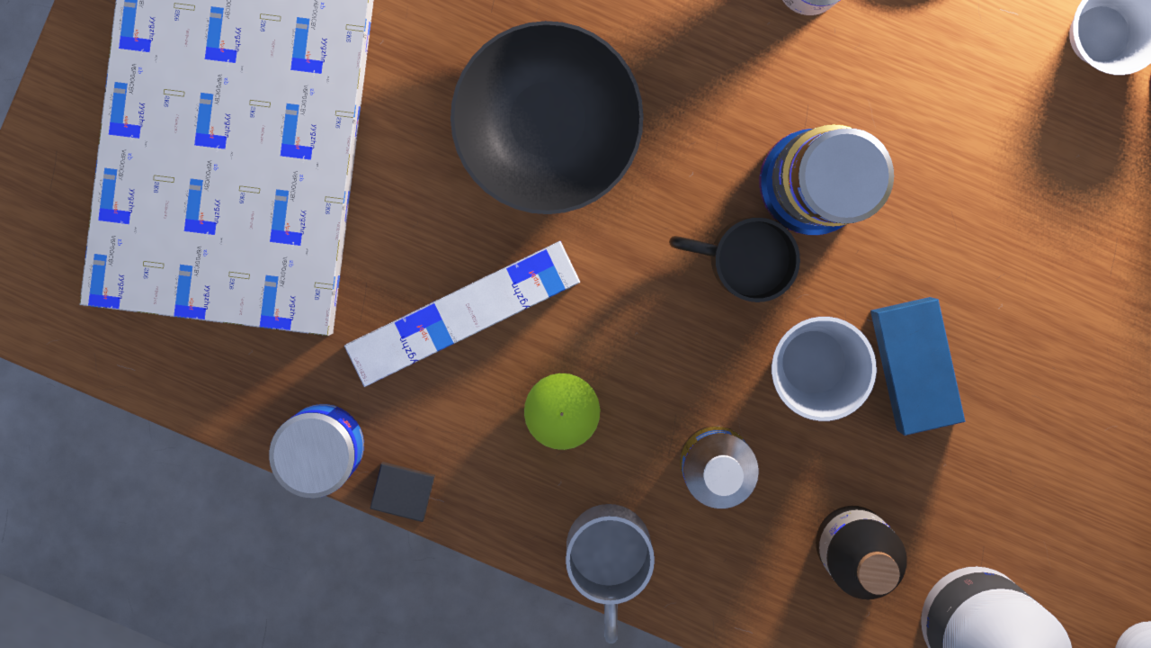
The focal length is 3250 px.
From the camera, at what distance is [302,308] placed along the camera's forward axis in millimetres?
2573

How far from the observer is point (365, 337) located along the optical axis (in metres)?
2.583

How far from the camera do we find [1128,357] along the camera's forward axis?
2629 mm

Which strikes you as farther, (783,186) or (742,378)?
(742,378)

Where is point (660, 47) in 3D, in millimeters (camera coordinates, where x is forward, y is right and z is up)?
(2621, 69, 223)

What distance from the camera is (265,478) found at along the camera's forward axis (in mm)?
3572

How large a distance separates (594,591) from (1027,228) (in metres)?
0.457

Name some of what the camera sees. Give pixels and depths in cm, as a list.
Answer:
- cup [1113,34]: 261.6 cm

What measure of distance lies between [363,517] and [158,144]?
1071 mm

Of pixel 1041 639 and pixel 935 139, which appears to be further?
pixel 935 139

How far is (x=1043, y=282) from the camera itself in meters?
2.627

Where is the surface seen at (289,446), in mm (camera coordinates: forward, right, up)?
(2510, -221, -95)

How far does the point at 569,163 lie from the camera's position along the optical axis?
8.590 ft

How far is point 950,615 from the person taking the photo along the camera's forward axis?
248.9cm

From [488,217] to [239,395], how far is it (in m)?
0.248

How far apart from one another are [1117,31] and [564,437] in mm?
553

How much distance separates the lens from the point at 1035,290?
103.44 inches
